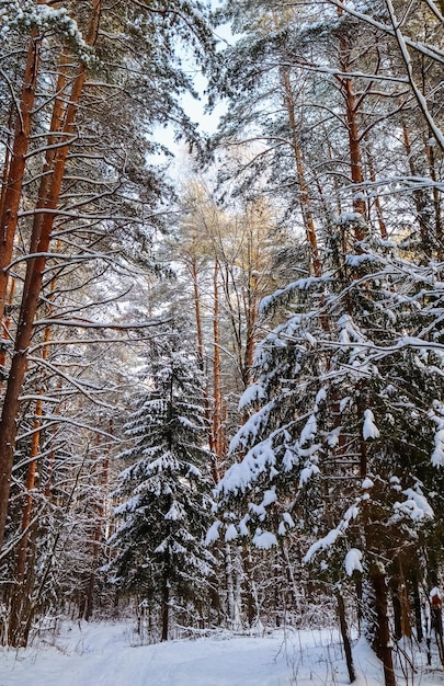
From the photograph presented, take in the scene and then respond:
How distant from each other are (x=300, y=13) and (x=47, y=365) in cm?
650

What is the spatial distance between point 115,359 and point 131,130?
7918 millimetres

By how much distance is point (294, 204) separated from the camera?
7.18m

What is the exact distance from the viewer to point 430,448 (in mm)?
3418

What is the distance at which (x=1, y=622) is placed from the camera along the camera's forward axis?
22.0 ft

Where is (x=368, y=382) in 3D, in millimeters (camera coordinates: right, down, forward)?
(1209, 329, 3605)

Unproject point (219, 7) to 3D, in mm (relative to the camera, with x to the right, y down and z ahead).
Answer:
(-31, -4765, 6211)

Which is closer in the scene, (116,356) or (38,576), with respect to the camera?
(38,576)

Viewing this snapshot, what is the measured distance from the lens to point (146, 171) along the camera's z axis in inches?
232

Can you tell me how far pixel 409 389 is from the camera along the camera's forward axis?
3.79 m

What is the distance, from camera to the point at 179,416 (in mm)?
10961

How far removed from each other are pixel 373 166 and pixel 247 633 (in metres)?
9.28

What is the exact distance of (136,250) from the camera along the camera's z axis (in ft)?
19.8

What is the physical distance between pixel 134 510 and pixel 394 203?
839 centimetres

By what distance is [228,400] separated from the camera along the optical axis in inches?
642

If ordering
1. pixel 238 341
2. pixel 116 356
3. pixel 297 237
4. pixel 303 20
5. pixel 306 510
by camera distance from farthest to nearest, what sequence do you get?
pixel 116 356 > pixel 297 237 > pixel 238 341 > pixel 303 20 > pixel 306 510

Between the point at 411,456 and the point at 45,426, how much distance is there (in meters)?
3.90

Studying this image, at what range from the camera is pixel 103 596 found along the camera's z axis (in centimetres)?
2122

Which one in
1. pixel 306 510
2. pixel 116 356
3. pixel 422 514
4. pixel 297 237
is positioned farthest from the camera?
pixel 116 356

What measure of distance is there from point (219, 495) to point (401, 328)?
7.50 feet

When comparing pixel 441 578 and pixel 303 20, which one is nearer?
pixel 441 578

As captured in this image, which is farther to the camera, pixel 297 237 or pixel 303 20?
pixel 297 237

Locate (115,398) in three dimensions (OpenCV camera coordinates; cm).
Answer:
(-325, 169, 1341)
